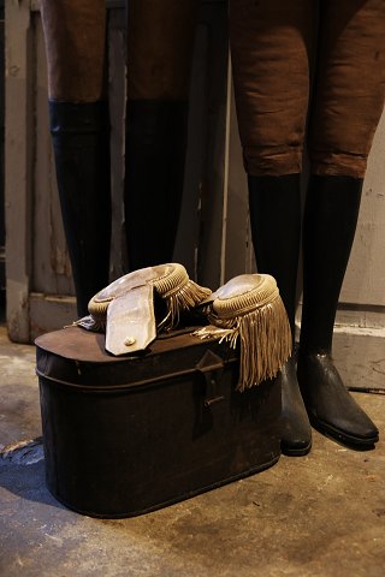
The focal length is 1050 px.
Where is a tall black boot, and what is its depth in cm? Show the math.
Location: (284, 268)
Edges: (272, 177), (296, 453)
Apparent size = √((296 − 272)² + (453 − 177)²) = 277 px
Actual size ≈ 45.8 cm
Depth = focal length × actual size / apparent size = 1050 × 45.8 / 277 = 173.6 cm
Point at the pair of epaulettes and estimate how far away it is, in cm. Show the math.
Location: (220, 311)
Edges: (90, 299), (290, 333)
Apparent size = √((290 − 90)² + (333 − 299)²) = 203 px
Actual size ≈ 29.2 cm
Depth = focal length × actual size / apparent size = 1050 × 29.2 / 203 = 151.0 cm
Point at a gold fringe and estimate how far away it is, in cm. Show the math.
Location: (256, 340)
Edges: (248, 313), (265, 379)
Apparent size = √((265 − 248)² + (379 − 313)²) = 68 px
Actual size ≈ 9.9 cm
Depth = focal length × actual size / apparent size = 1050 × 9.9 / 68 = 152.9 cm
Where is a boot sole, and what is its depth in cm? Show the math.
Location: (344, 436)
Edges: (311, 423), (373, 447)
Apparent size = √((373 − 311)² + (447 − 423)²) = 66 px
Actual size ≈ 10.9 cm
Depth = focal length × actual size / apparent size = 1050 × 10.9 / 66 = 173.4 cm
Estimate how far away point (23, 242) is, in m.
2.228
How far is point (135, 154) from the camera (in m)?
1.838
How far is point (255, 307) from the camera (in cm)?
151.0
